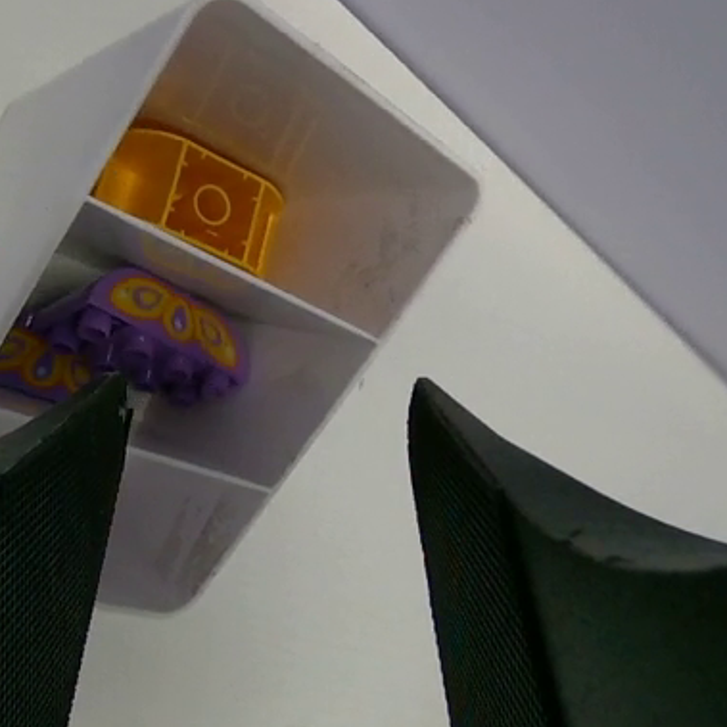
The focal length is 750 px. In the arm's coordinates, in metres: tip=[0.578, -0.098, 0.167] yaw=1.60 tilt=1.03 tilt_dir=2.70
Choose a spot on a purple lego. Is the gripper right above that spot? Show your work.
Purple lego: at (129, 323)
Spot straight below the gripper: (89, 353)
Gap right in the image: about 0.008 m
Gap up in the image: about 0.010 m
Image right, in the arm's axes = (cos(yaw), sin(yaw)) = (cos(1.60), sin(1.60)) = (-0.029, 1.000)
Image up, in the arm's axes = (-sin(yaw), cos(yaw)) = (-1.000, -0.029)
Move = gap right * image right + gap up * image up = 0.008 * (-0.029, 1.000) + 0.010 * (-1.000, -0.029) = (-0.010, 0.008) m
Goal = tip + move = (0.578, -0.098) + (-0.010, 0.008) = (0.568, -0.090) m
Distance to move = sqrt((-0.010)^2 + 0.008^2) = 0.013 m
Lined up (within 0.02 m)? 0.013 < 0.02, so yes
